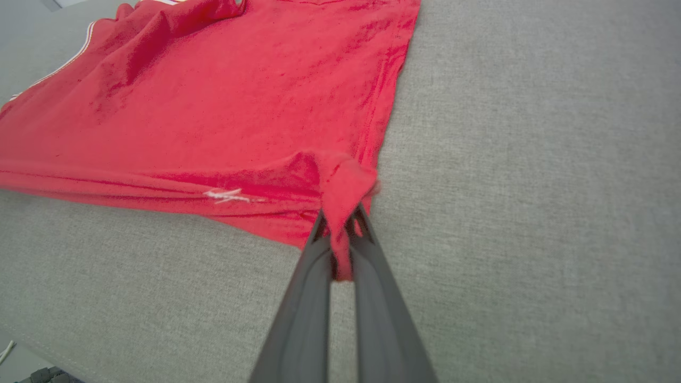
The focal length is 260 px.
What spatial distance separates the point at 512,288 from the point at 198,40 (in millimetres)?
353

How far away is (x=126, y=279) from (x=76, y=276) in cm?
4.7

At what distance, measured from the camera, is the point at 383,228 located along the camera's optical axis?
0.531 ft

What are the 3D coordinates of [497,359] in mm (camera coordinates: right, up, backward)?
(81, -88, -128)

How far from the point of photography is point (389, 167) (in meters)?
0.177

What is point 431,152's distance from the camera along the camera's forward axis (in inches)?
6.99

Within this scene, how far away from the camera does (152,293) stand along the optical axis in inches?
6.64

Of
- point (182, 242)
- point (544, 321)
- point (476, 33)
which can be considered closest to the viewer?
point (544, 321)

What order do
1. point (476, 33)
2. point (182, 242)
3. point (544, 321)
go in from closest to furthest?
point (544, 321)
point (182, 242)
point (476, 33)

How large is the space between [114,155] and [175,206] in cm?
8.6

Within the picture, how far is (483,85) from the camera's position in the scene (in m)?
0.198

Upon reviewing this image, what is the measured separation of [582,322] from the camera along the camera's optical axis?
0.128 metres

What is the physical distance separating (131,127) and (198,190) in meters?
0.113

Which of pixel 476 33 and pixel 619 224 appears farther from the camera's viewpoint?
pixel 476 33

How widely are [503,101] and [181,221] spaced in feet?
0.820

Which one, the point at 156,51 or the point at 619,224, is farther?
the point at 156,51

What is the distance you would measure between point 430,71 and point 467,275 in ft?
0.522

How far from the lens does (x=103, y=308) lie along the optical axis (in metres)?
0.170

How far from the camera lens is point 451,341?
13.5 centimetres

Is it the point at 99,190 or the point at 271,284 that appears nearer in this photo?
the point at 271,284

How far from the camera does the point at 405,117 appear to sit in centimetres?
19.2

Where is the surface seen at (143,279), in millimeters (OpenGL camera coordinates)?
(-133, -62, -173)

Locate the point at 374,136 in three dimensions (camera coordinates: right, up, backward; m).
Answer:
(0.025, 0.036, -0.184)
